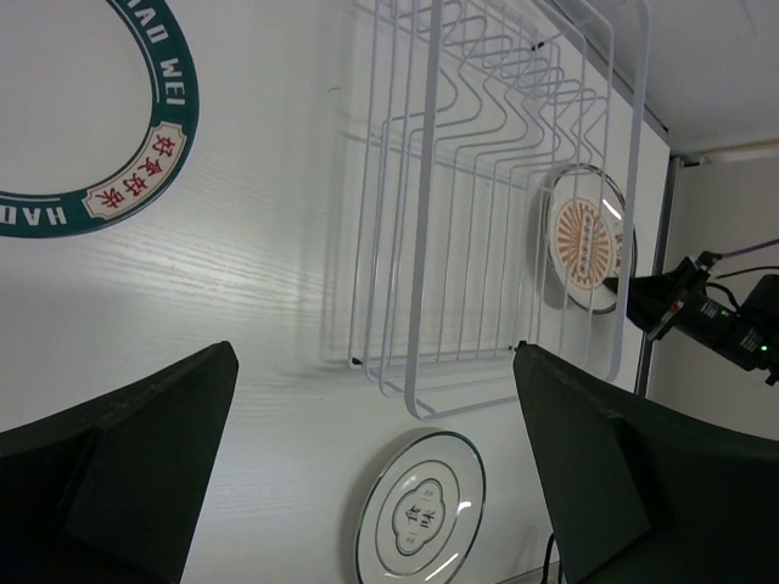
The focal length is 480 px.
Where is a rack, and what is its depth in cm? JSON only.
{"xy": [485, 96], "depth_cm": 51.5}
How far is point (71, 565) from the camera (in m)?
0.074
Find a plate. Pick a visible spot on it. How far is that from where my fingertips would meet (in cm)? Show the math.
Where the fingertips would meet: at (372, 352), depth ≈ 14.9 cm
Plate: at (597, 195), depth ≈ 68.9 cm
Forward = object depth - fingertip depth = 68.9 - 14.9 = 54.0 cm
Right of the fingertips ≈ 30.1 cm
Down from the fingertips ≈ -16.0 cm
Straight-line distance = √(forward² + right² + down²) = √(54.0² + 30.1² + (-16.0)²) = 63.9 cm
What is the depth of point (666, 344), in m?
1.001
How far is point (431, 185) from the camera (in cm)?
46.8
